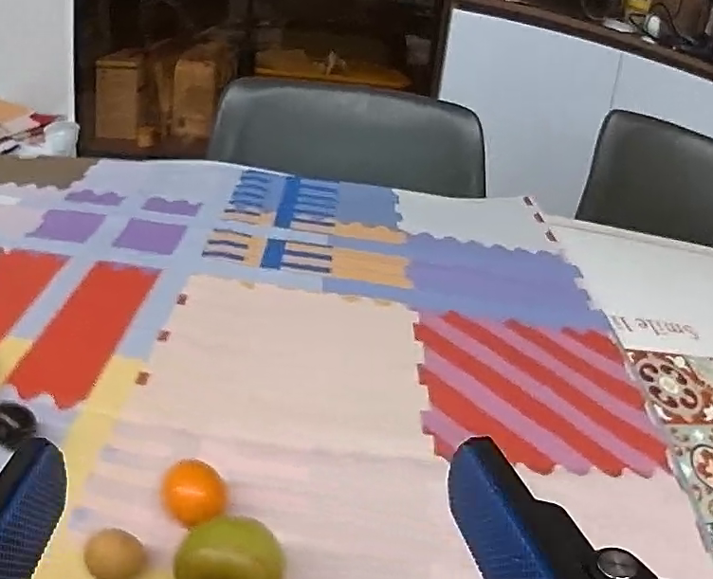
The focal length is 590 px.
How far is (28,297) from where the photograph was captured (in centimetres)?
41.5

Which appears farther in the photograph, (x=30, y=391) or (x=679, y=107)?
(x=679, y=107)

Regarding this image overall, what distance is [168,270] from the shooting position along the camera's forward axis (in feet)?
1.588

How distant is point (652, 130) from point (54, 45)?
156.9cm

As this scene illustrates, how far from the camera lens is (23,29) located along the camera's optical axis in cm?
141.8

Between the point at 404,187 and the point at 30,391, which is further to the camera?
the point at 404,187

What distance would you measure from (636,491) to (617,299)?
273 millimetres

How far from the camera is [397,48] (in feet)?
4.324

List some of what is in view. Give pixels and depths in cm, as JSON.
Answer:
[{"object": "patchwork tablecloth", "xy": [295, 368], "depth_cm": 40.5}]

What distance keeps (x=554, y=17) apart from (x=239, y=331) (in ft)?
3.323

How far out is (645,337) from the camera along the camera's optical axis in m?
0.521

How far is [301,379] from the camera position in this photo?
0.394 m

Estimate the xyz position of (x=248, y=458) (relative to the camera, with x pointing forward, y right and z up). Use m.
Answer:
(0.326, -0.060, -0.098)

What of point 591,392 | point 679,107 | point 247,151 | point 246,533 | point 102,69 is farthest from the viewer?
point 102,69

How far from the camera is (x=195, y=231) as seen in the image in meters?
0.554

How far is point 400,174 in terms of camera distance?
76.4cm

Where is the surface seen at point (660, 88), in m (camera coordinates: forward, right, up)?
(1.137, 0.700, 0.437)

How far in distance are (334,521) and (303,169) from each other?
536 mm
